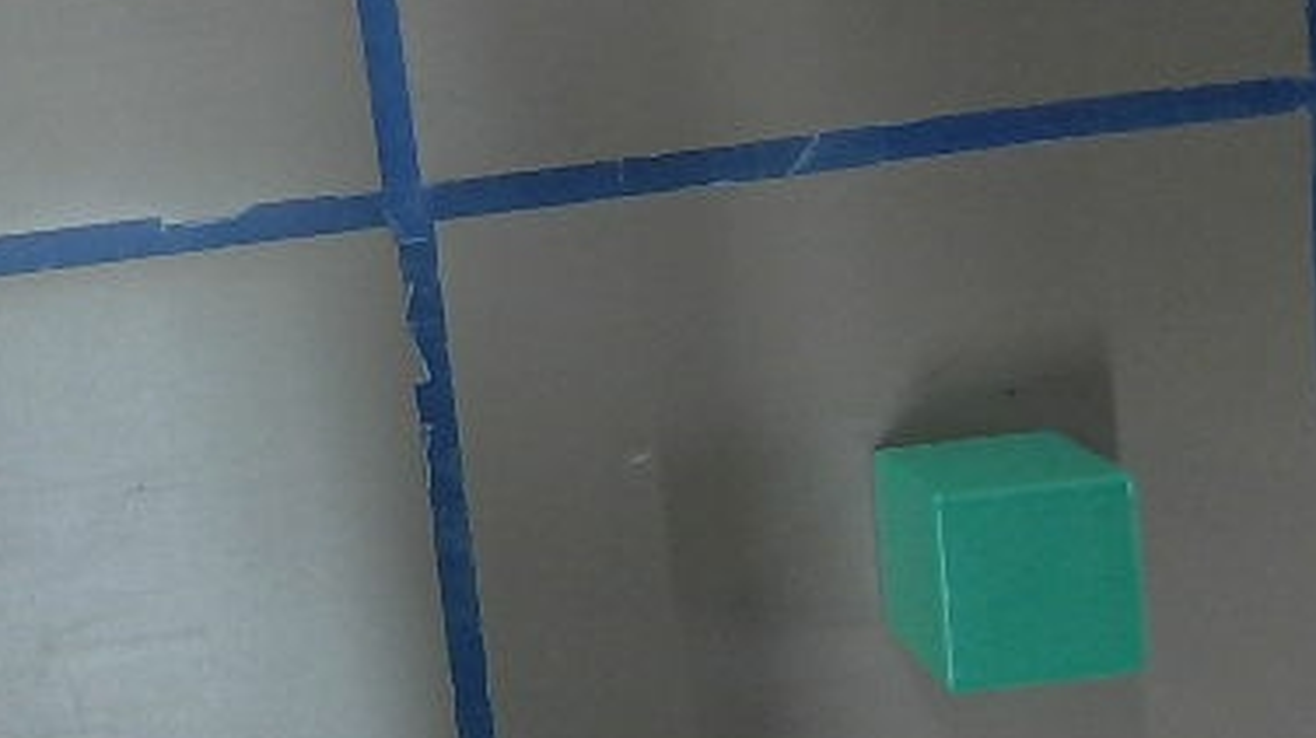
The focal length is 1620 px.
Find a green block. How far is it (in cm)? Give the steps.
Pixel: (1006, 536)
Opposite edges: (880, 574), (1137, 549)
Size in the image = sqrt((1137 - 880)**2 + (574 - 549)**2) = 258 px
Physical size ~ 6.5 cm
Depth = focal length * physical size / size in the image = 1620 * 6.5 / 258 = 40.8 cm
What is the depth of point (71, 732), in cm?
43.5
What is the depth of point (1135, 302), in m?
0.43
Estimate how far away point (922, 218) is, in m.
0.43
